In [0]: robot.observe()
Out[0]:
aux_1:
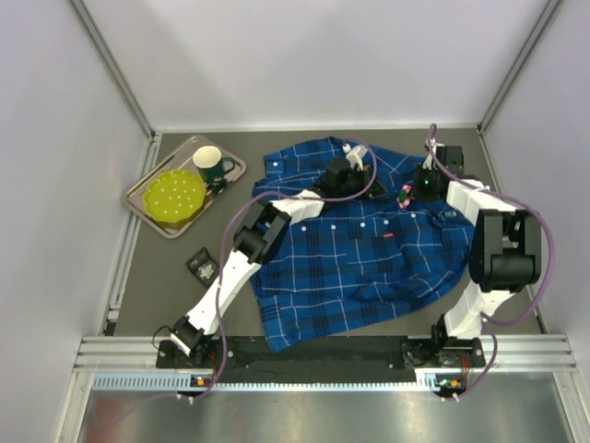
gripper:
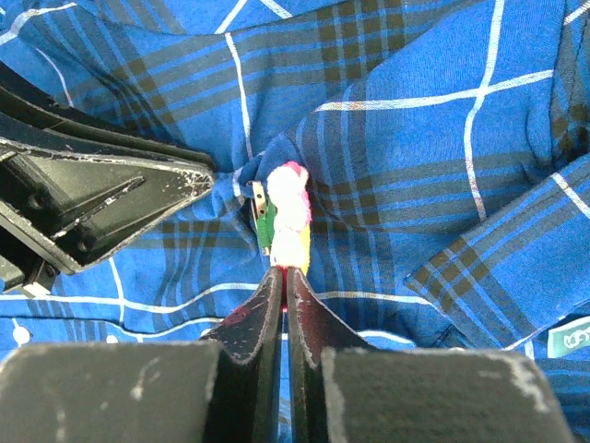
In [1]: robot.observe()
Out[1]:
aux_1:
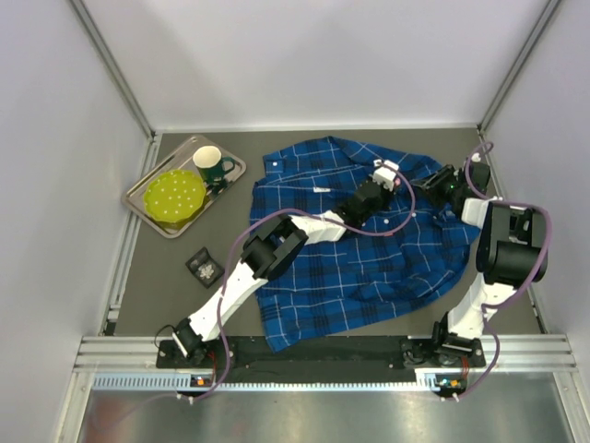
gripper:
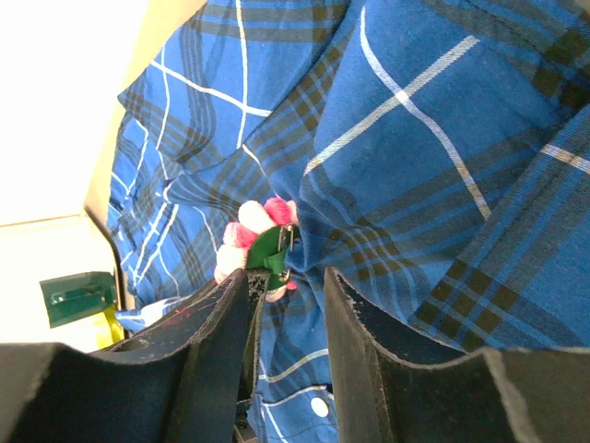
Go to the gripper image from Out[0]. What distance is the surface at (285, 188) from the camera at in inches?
5.8
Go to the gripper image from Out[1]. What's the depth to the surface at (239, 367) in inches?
4.5
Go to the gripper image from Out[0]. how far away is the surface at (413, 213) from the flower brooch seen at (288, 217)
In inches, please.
2.4
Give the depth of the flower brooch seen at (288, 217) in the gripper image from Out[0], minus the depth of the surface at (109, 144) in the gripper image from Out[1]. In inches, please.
-14.2
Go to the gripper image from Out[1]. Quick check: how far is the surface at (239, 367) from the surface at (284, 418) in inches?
6.0
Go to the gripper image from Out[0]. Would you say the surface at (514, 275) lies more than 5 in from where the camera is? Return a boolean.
true
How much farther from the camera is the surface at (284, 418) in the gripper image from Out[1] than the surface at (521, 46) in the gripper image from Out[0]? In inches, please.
4.5
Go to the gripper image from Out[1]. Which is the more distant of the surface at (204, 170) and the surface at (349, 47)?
surface at (204, 170)
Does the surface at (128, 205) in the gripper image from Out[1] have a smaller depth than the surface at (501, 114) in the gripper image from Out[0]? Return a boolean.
false
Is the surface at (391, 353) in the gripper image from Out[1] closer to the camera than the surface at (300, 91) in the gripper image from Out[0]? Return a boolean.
true
